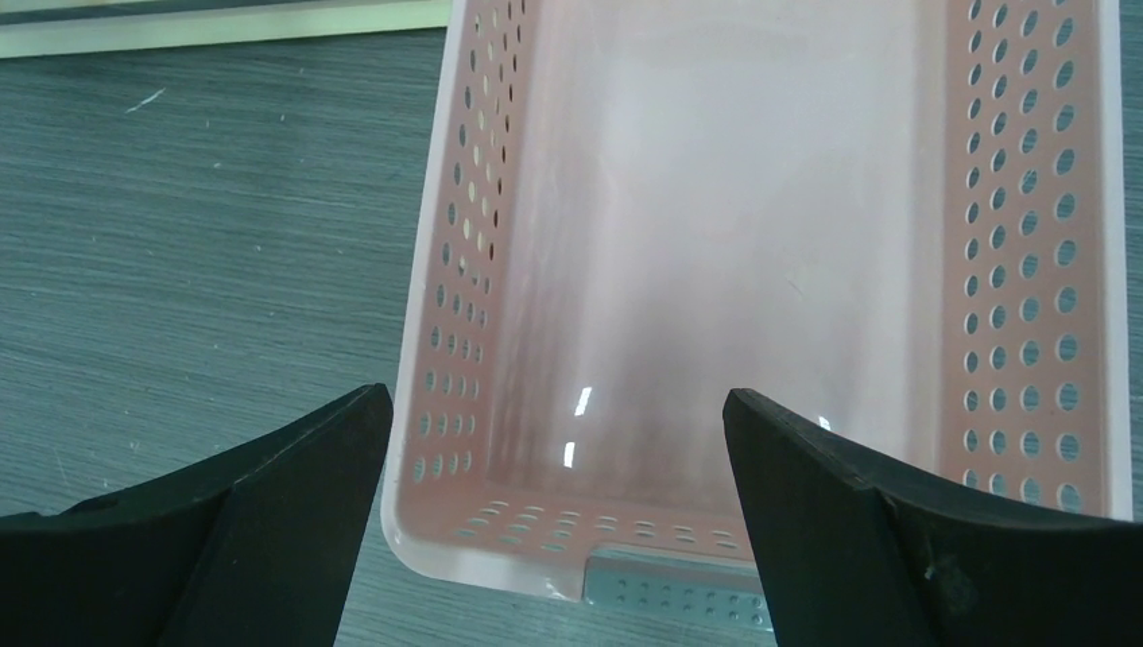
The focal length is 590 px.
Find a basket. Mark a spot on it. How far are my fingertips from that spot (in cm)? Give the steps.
Where the fingertips would meet: at (552, 401), depth: about 14.9 cm
Basket: at (775, 196), depth: about 26.2 cm
Ahead = object depth - fingertip depth = 26.2 - 14.9 = 11.3 cm
Right of the fingertips: about 9.8 cm
Down from the fingertips: about -7.9 cm
Straight-line distance = sqrt(ahead^2 + right^2 + down^2) = sqrt(11.3^2 + 9.8^2 + (-7.9)^2) = 16.9 cm
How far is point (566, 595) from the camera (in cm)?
17.0
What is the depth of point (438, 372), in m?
0.205
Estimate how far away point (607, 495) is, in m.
0.252
